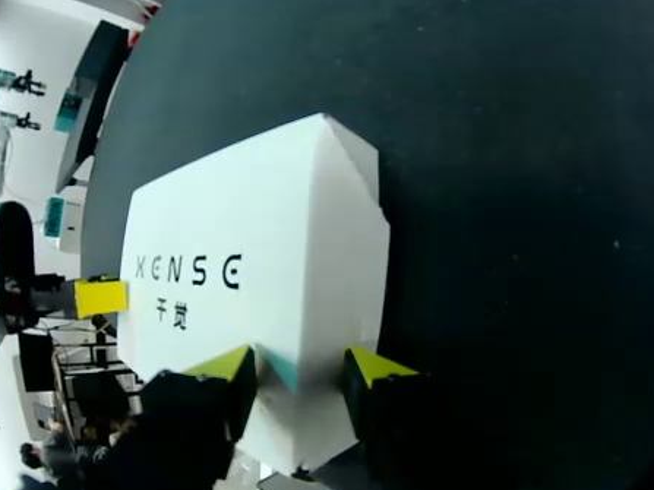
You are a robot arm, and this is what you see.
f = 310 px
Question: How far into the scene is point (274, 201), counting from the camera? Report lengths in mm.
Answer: 116 mm

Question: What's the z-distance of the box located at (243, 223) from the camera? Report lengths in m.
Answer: 0.125 m

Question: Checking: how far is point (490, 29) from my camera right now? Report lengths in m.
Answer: 0.109 m

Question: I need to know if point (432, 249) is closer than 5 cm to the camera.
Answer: No

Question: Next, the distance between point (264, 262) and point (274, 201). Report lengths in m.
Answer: 0.024 m

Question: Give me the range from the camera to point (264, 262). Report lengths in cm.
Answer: 11.5 cm

